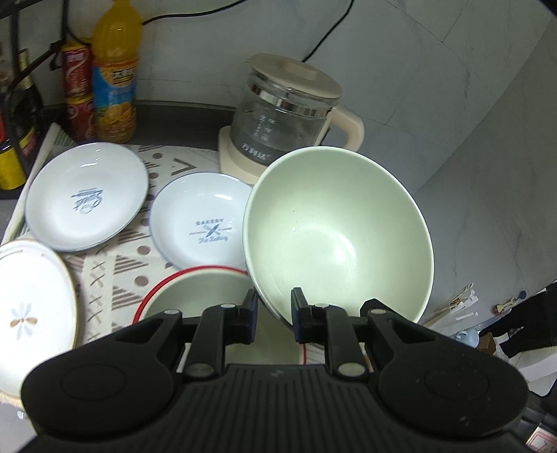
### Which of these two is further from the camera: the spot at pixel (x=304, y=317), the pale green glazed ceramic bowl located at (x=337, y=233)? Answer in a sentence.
Seen from the camera, of the spot at pixel (x=304, y=317) and the pale green glazed ceramic bowl located at (x=337, y=233) the further one is the pale green glazed ceramic bowl located at (x=337, y=233).

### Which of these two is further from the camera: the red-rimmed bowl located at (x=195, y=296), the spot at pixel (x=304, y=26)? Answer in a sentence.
Seen from the camera, of the red-rimmed bowl located at (x=195, y=296) and the spot at pixel (x=304, y=26) the further one is the spot at pixel (x=304, y=26).

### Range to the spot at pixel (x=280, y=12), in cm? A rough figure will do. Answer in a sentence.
In camera coordinates, the spot at pixel (x=280, y=12) has a depth of 33 centimeters.

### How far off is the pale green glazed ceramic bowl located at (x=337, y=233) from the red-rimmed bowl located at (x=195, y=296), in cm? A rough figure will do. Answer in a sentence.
In the real scene, the red-rimmed bowl located at (x=195, y=296) and the pale green glazed ceramic bowl located at (x=337, y=233) are separated by 15 centimeters, point to point.

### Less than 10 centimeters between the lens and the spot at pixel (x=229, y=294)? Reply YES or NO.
NO

